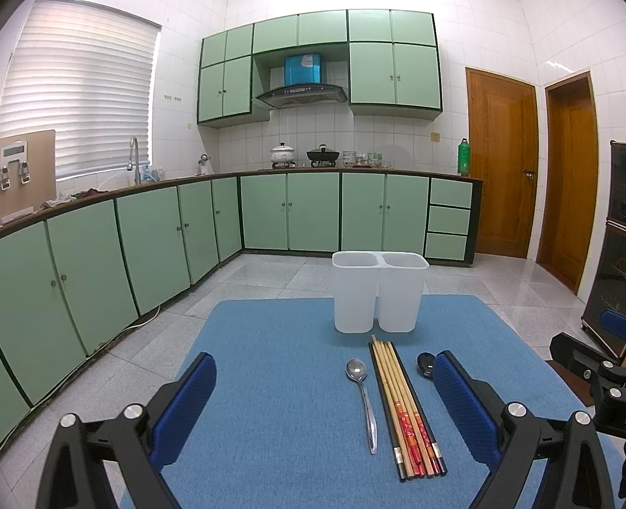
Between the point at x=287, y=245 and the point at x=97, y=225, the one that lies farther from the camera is the point at x=287, y=245.
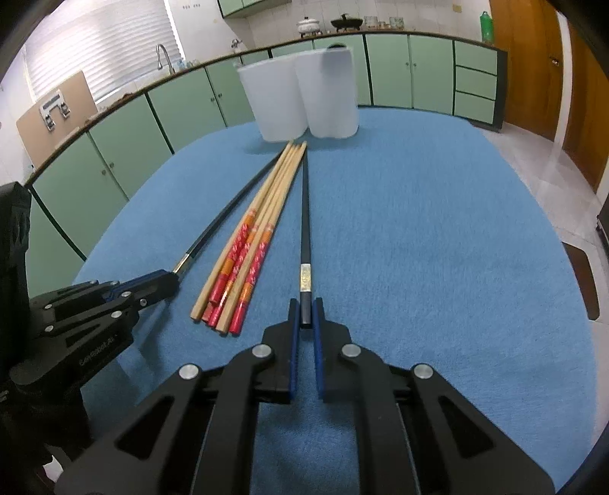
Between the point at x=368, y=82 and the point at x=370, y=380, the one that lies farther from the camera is the point at x=368, y=82.
